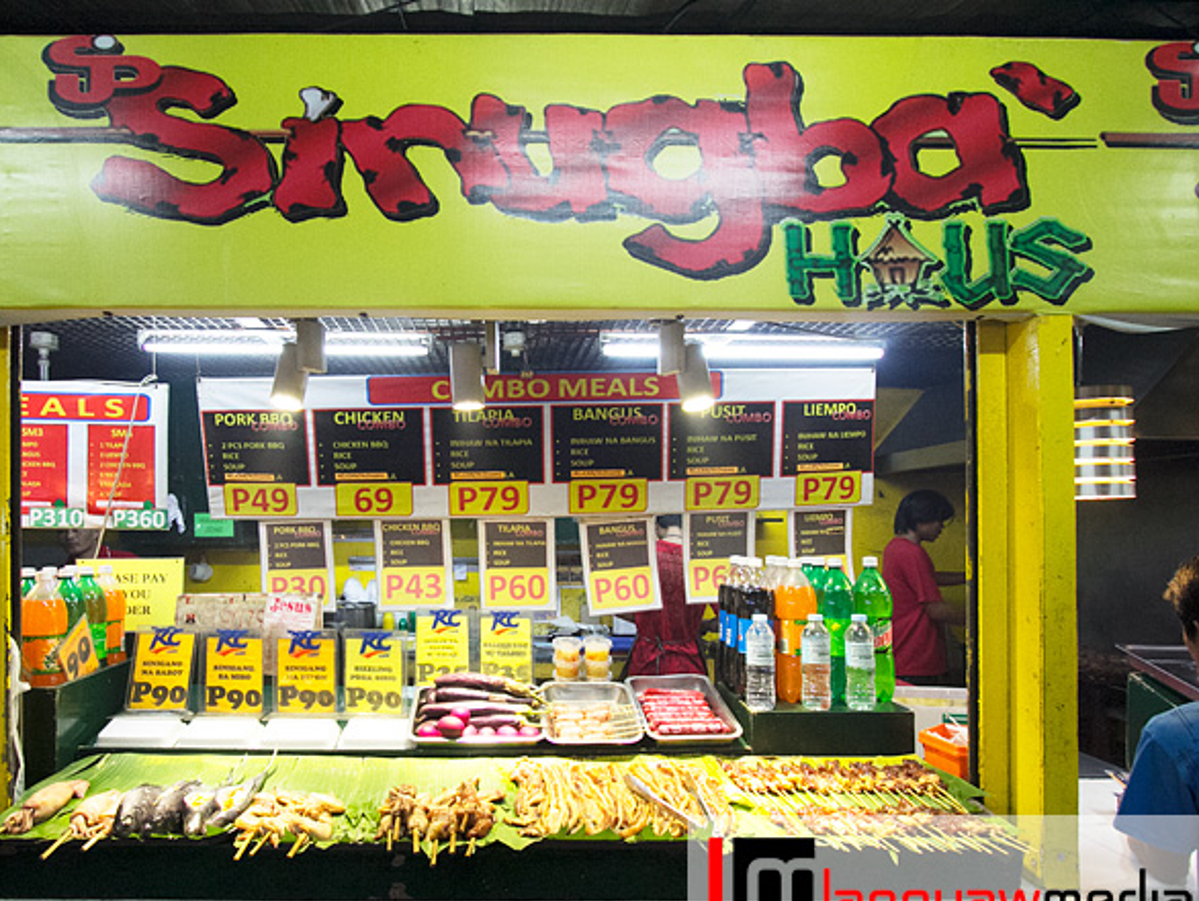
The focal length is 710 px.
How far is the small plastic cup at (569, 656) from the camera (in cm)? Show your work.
Edges: (567, 636), (567, 681)
True span ≈ 21.6 cm
Span in the image = 681 − 636 = 45 px
Distance = focal length × true span / span in the image = 710 × 21.6 / 45 = 340.8 cm
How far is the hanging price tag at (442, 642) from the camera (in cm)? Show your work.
Edges: (428, 611), (428, 685)
True span ≈ 35.0 cm
Span in the image = 685 − 611 = 74 px
Distance = focal length × true span / span in the image = 710 × 35.0 / 74 = 335.8 cm
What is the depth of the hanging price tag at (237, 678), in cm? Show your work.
Edges: (233, 631), (233, 714)
True span ≈ 36.9 cm
Span in the image = 714 − 631 = 83 px
Distance = focal length × true span / span in the image = 710 × 36.9 / 83 = 315.7 cm
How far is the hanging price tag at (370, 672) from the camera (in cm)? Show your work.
Edges: (373, 630), (373, 714)
True span ≈ 37.3 cm
Span in the image = 714 − 630 = 84 px
Distance = focal length × true span / span in the image = 710 × 37.3 / 84 = 315.3 cm
